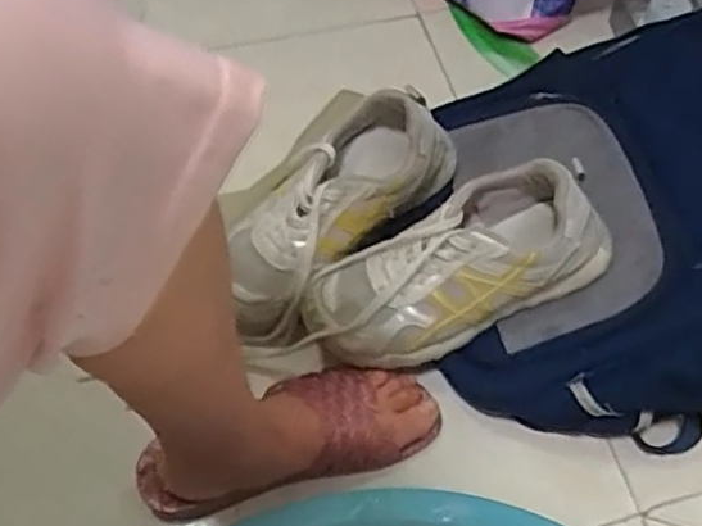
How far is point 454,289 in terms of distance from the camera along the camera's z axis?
59.9 cm

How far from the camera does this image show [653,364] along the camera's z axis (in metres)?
0.576

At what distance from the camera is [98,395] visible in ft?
2.229

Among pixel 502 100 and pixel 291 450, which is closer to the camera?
pixel 291 450

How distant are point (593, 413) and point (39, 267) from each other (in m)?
0.425

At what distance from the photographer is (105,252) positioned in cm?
30.5

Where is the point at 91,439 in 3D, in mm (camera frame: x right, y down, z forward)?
(-199, 138, 637)

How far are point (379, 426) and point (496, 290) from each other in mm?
140

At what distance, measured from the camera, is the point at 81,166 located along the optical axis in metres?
0.274

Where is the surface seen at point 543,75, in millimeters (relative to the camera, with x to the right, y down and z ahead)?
(188, -184, 760)

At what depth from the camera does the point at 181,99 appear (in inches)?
11.14

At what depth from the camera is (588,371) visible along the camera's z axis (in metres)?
0.589

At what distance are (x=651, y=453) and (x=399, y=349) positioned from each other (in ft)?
0.736

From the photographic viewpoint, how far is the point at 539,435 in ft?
2.099

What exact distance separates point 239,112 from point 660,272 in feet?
1.414

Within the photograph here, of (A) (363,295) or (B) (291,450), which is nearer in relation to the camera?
(B) (291,450)

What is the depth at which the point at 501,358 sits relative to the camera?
628 millimetres

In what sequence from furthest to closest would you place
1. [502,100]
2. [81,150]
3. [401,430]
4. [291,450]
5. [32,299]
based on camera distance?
[502,100]
[401,430]
[291,450]
[32,299]
[81,150]

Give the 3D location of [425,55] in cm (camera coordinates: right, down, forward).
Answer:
(8.6, -23.6, 90.5)

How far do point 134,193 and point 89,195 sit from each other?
0.66 inches

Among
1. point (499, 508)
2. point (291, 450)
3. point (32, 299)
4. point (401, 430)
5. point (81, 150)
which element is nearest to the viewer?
point (81, 150)

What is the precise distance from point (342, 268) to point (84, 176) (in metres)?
0.375

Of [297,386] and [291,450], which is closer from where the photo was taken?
[291,450]
